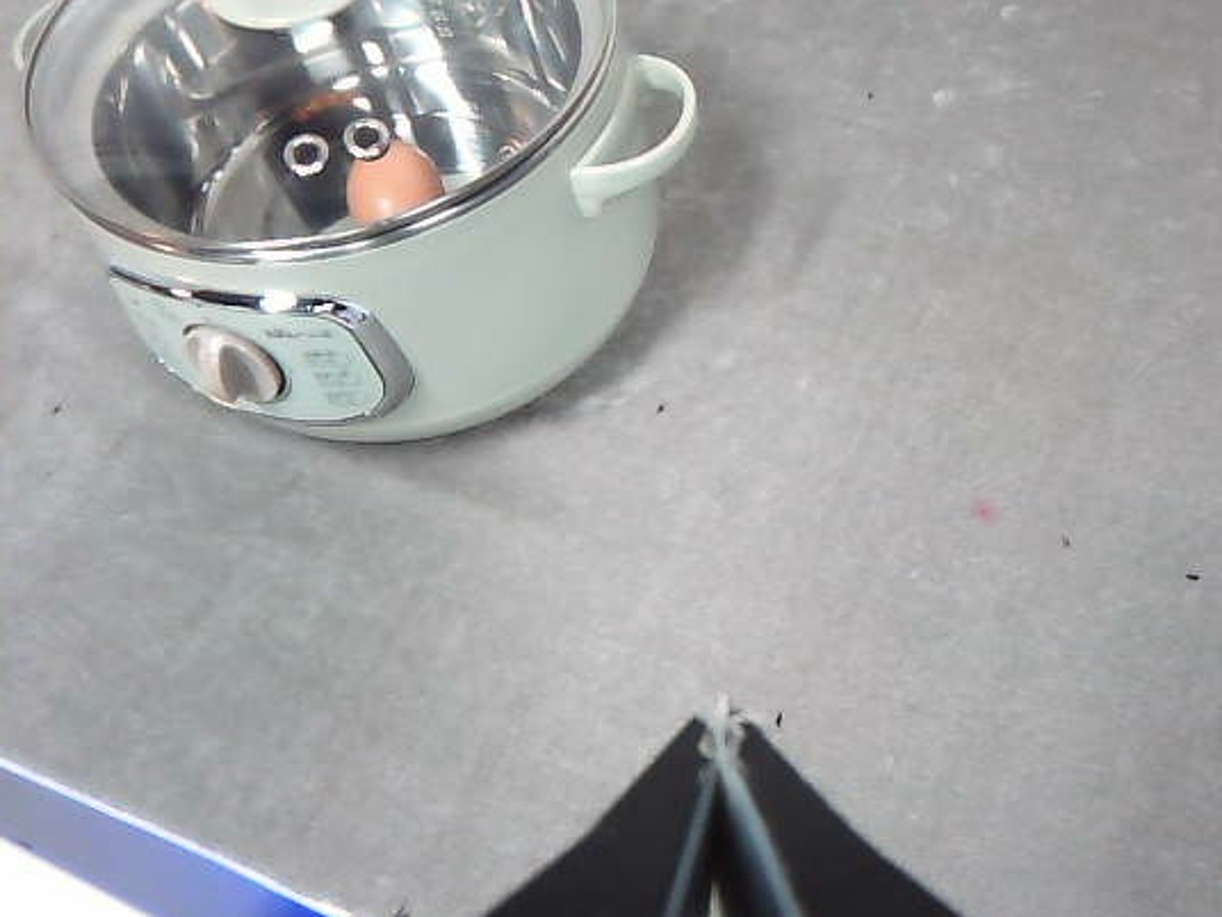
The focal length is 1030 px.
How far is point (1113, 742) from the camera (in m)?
0.401
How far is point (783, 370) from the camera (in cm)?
49.3
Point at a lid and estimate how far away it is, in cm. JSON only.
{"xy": [213, 112], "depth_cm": 46.1}
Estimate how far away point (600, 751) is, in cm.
41.2
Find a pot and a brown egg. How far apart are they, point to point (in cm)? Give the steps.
Pot: at (418, 293), depth ~ 38.9 cm
Brown egg: at (393, 188), depth ~ 46.8 cm
Difference in the image plane ~ 7.5 cm
Depth difference = 46.8 - 38.9 = 7.9 cm
Total distance = sqrt(difference in the image plane**2 + depth difference**2) = sqrt(7.5**2 + 7.9**2) = 10.9 cm
